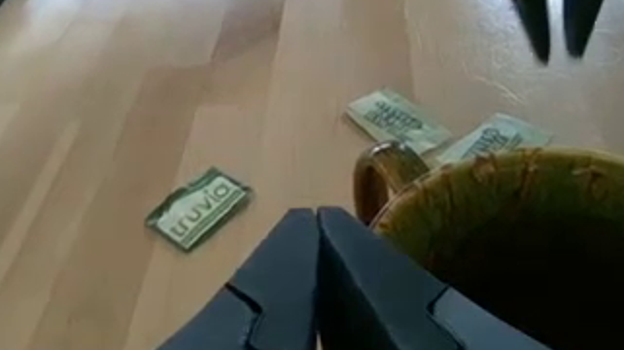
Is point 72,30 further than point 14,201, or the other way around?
point 72,30

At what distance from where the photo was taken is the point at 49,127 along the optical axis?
42.9 centimetres

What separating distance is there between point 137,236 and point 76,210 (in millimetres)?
49

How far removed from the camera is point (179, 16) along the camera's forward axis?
522mm

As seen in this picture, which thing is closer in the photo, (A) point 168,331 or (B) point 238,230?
(A) point 168,331

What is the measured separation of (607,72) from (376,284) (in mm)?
366

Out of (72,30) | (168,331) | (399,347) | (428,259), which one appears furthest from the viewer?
(72,30)

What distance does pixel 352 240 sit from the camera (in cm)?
9.1

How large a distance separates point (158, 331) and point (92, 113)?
0.199m

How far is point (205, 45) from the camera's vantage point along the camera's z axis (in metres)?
0.481

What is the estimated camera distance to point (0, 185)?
38.9 centimetres

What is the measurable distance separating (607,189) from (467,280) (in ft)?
0.161

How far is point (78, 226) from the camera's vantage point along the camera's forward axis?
354 mm

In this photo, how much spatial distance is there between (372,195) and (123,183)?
0.657ft

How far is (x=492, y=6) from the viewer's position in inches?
18.35

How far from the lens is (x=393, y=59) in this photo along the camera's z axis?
434mm

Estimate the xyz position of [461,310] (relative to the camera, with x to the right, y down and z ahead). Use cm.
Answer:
(1.6, 1.5, 7.2)

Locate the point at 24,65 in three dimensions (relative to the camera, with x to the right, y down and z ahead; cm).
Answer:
(-24.2, -9.2, 50.0)

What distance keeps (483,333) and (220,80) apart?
1.298ft

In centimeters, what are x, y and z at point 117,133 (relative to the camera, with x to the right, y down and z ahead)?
(-13.3, -2.8, 41.5)

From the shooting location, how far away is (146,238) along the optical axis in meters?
0.341

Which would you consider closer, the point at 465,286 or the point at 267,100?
the point at 465,286

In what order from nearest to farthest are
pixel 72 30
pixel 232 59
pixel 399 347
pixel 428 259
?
pixel 399 347 < pixel 428 259 < pixel 232 59 < pixel 72 30
